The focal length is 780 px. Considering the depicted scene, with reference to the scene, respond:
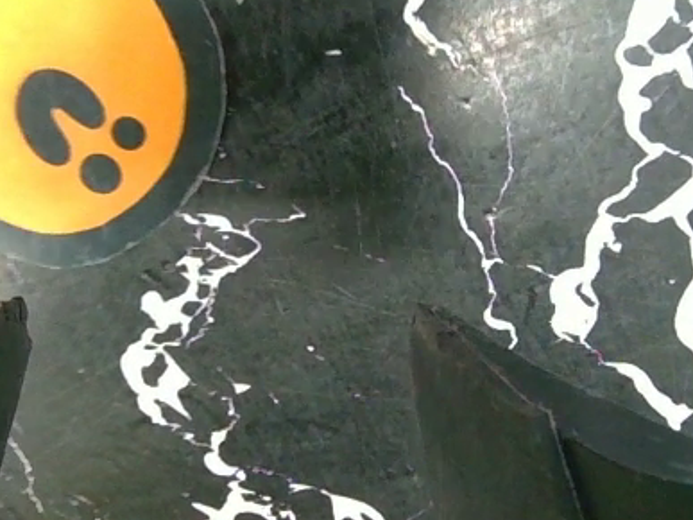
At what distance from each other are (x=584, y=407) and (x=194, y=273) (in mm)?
111

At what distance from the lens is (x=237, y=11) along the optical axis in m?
0.155

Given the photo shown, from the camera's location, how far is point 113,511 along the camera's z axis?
0.226 meters

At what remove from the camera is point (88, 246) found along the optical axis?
0.180 m

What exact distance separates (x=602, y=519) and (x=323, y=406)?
138 millimetres

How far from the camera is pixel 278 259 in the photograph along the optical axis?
185 millimetres

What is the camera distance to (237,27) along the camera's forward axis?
0.157 meters

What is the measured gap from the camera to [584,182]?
0.586ft

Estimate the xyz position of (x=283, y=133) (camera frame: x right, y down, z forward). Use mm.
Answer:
(-14, -28, 169)

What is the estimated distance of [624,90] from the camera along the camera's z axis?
0.168 meters

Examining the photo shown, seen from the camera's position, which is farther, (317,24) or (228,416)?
(228,416)

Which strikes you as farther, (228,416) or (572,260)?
(228,416)

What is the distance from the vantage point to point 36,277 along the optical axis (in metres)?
0.184

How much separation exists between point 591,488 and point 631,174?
117mm

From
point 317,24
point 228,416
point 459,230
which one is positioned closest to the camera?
point 317,24

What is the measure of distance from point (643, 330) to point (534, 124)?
0.063 metres

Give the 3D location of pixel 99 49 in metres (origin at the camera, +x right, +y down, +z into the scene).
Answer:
(-0.052, -0.044, 0.156)

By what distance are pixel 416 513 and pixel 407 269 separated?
0.269 ft

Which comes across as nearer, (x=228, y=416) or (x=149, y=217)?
(x=149, y=217)

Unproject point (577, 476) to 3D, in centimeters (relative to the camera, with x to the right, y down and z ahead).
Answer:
(2.2, 2.1, 7.9)

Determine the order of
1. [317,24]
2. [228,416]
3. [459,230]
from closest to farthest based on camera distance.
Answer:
[317,24]
[459,230]
[228,416]

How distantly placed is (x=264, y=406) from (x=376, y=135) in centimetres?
8.1

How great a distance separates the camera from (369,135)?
17.0cm
